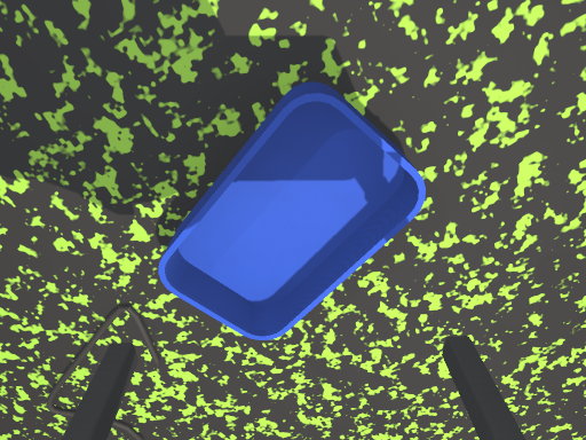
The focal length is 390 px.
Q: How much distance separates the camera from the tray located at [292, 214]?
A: About 19.3 centimetres.
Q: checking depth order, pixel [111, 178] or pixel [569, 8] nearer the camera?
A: Pixel [569, 8].
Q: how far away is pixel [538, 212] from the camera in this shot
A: About 19.7 centimetres.
